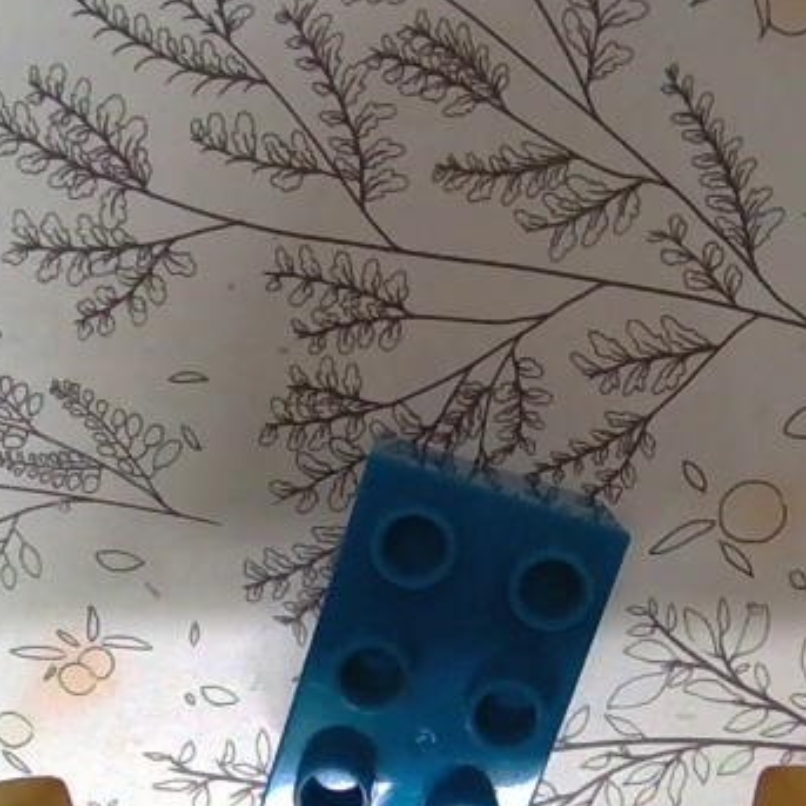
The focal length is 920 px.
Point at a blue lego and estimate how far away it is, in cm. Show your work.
Position in the image: (445, 661)
Edge pixels: (316, 625), (566, 706)
Size in pixels = sqrt((566 - 316)**2 + (706 - 625)**2) = 263 px
Physical size ~ 3.2 cm
Depth = focal length * physical size / size in pixels = 920 * 3.2 / 263 = 11.2 cm
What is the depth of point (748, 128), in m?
0.115
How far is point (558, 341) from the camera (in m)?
0.120
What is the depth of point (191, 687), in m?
0.130
